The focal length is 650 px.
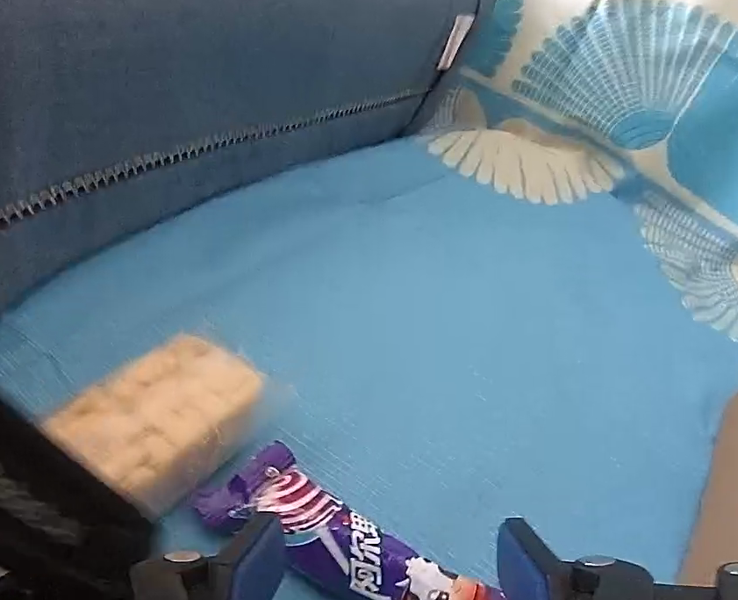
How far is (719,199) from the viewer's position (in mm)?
507

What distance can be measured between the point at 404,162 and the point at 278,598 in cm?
34.4

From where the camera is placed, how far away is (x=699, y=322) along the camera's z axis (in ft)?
1.375

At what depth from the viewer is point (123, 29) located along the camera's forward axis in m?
0.236

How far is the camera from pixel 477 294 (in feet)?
1.162

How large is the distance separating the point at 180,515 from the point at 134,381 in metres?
0.044

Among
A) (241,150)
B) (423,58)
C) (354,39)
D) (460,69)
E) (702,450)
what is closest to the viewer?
(702,450)

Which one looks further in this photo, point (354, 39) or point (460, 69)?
point (460, 69)

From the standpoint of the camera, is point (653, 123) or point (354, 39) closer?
point (354, 39)

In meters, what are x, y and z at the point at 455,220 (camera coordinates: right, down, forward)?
(0.055, -0.052, 0.417)

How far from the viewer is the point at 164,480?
0.555ft

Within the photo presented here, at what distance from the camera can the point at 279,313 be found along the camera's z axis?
29.2 cm

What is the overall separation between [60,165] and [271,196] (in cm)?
15.3

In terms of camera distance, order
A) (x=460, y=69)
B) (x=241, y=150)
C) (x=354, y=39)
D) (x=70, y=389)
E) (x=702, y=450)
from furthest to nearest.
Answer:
(x=460, y=69), (x=354, y=39), (x=241, y=150), (x=702, y=450), (x=70, y=389)

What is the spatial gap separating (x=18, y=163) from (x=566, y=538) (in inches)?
10.04

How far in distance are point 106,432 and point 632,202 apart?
48.7cm

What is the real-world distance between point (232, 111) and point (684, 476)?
0.294m

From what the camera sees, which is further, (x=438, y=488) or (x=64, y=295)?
(x=64, y=295)

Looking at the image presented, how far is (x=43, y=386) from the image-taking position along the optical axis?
21.7cm

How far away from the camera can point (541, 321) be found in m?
0.353

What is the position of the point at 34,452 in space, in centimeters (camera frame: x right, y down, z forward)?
(-4.2, 1.8, 7.3)

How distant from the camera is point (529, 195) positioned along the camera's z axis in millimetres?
495

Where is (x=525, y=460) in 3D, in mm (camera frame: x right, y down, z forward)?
(65, 66, 262)
